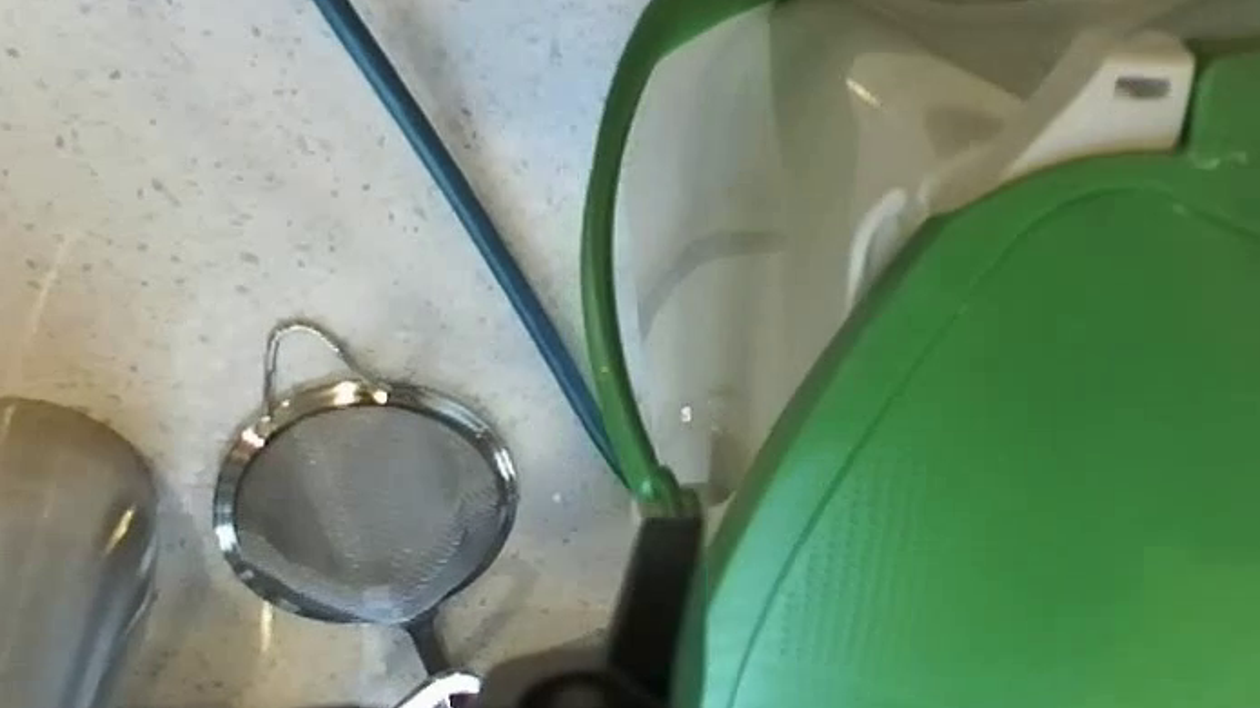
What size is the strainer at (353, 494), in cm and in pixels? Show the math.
True size ~ 9.5 cm
Endpoints: (238, 436), (489, 562)
Apparent size = sqrt((489 - 238)**2 + (562 - 436)**2) = 281 px
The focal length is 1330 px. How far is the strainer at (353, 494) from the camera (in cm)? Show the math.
Distance from the camera = focal length * true size / apparent size = 1330 * 9.5 / 281 = 45.0 cm
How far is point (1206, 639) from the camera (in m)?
0.290
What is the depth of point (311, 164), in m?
0.403
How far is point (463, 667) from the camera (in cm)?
52.6
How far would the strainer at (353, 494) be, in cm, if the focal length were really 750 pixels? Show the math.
Distance from the camera = focal length * true size / apparent size = 750 * 9.5 / 281 = 25.4 cm
